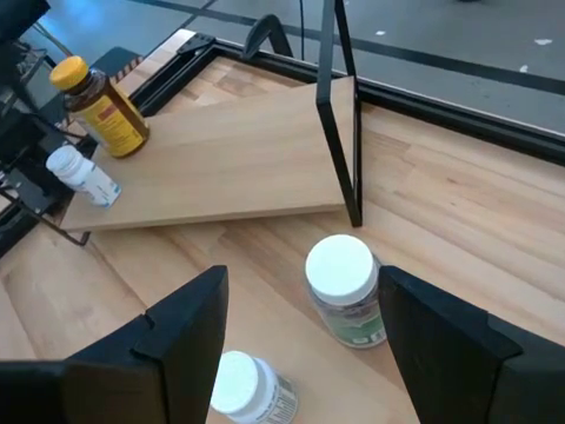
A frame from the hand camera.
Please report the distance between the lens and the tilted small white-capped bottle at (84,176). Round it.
46 centimeters
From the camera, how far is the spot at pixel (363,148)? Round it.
48 centimeters
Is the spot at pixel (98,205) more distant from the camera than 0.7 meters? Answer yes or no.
no
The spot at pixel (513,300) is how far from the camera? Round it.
34 centimeters
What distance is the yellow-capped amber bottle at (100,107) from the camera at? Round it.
49 centimeters
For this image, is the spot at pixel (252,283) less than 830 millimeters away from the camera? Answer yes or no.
yes
